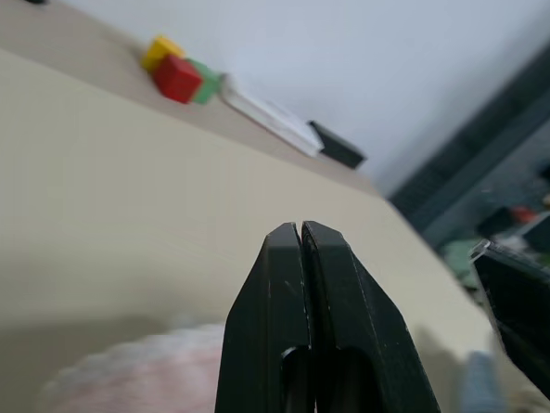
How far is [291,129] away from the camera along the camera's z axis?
2.030ft

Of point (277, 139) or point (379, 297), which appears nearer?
point (379, 297)

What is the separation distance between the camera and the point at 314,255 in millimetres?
74

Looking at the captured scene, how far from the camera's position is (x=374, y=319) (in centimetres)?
6.4

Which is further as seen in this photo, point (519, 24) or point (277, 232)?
point (519, 24)

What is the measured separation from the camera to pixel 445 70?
88.3 cm

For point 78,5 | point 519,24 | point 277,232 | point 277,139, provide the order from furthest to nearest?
point 519,24 > point 277,139 > point 78,5 > point 277,232

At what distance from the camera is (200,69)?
0.471m

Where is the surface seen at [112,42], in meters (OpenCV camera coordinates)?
(-0.206, -0.209, 0.452)

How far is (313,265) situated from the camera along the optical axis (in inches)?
2.83

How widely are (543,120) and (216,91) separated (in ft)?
3.165

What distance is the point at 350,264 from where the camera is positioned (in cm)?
7.3

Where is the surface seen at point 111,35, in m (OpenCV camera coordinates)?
(-0.213, -0.224, 0.465)

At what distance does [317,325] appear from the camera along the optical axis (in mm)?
66

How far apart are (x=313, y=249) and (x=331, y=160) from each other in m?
0.703

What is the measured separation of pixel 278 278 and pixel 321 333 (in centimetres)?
1.2

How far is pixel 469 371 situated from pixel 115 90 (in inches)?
17.79

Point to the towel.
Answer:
[128, 387]
